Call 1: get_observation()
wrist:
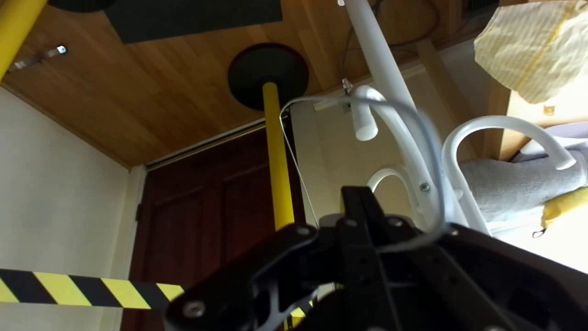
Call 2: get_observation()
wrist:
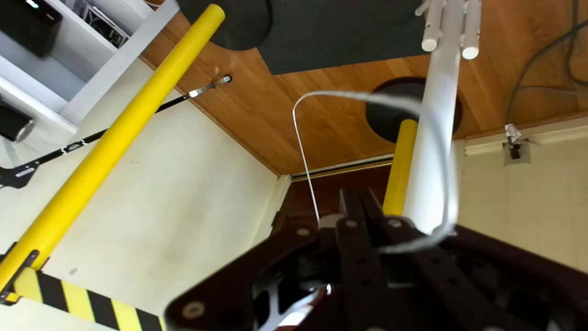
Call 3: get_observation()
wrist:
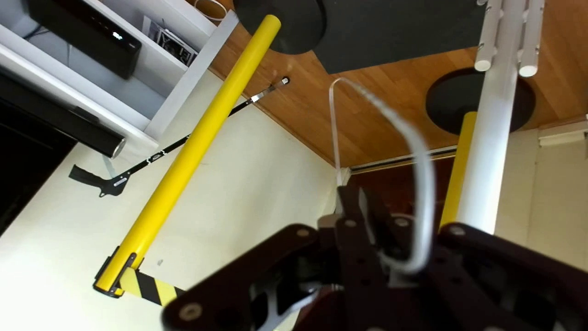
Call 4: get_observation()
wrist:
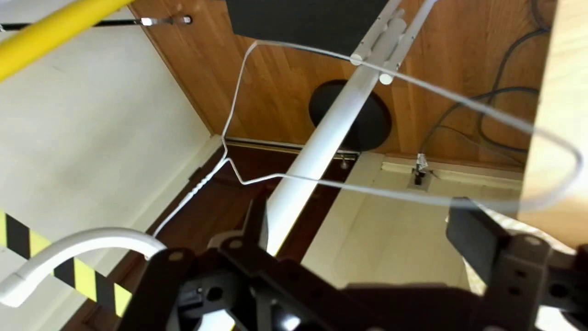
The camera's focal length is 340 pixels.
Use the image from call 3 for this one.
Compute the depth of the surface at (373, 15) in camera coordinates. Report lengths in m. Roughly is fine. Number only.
1.1
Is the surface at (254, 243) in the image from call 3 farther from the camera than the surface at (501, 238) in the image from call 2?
yes
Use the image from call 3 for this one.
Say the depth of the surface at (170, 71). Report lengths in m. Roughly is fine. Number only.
1.2
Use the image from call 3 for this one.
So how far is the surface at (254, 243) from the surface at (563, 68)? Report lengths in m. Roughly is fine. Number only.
1.4
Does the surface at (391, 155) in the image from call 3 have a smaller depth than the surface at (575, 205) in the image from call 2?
no
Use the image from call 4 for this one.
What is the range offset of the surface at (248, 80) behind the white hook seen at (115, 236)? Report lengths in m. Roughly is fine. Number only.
1.3
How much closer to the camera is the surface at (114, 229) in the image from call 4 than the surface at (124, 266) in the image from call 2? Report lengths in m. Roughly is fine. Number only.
1.1
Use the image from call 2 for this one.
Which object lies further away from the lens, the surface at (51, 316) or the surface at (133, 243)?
surface at (133, 243)
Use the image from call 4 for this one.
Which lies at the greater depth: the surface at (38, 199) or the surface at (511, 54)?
surface at (38, 199)
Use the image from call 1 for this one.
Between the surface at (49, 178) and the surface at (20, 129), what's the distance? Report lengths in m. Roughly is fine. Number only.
0.2
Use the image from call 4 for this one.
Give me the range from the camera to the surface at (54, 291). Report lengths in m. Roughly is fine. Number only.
1.5
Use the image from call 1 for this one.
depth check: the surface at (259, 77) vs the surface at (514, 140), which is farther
surface at (259, 77)
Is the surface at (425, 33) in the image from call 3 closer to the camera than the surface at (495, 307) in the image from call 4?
no
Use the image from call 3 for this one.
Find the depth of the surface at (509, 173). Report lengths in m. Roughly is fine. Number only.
1.2
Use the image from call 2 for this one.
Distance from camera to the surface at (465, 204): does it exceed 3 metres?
no
